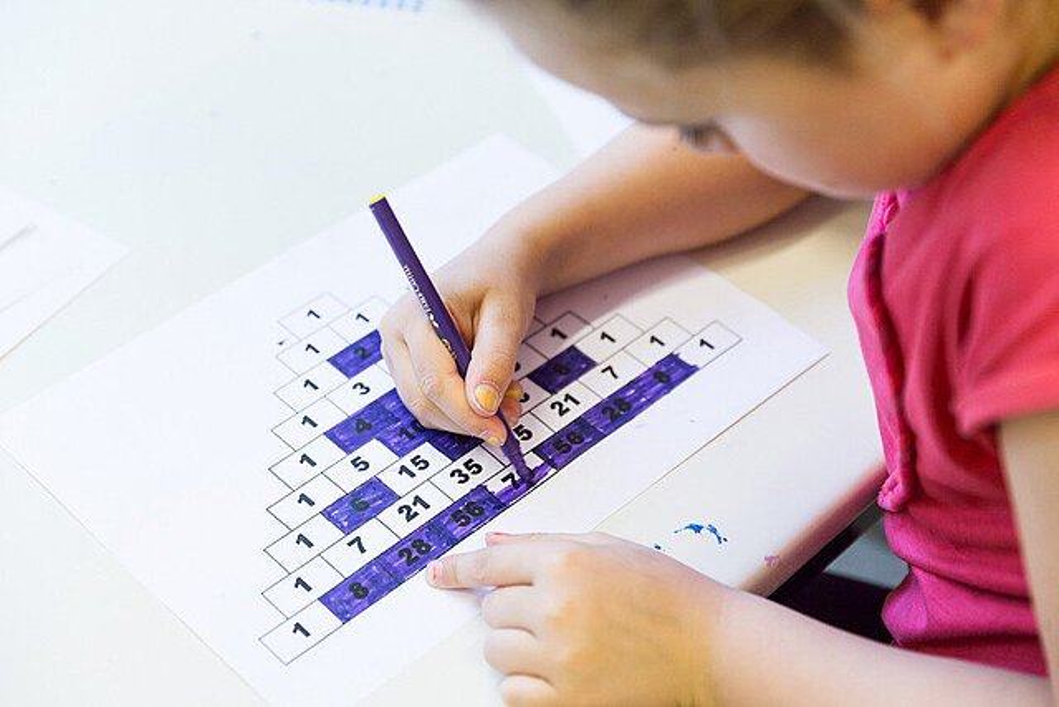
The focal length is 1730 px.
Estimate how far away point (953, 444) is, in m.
0.713
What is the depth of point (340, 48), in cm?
102.6
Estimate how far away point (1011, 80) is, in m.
0.661
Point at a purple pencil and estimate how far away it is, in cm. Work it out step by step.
Location: (437, 313)
Endpoints: (374, 201), (530, 482)
Span in the image = sqrt((530 - 374)**2 + (482 - 201)**2) = 321 px
Real span ~ 15.0 cm
Distance from the camera = focal length * real span / span in the image = 1730 * 15.0 / 321 = 80.8 cm
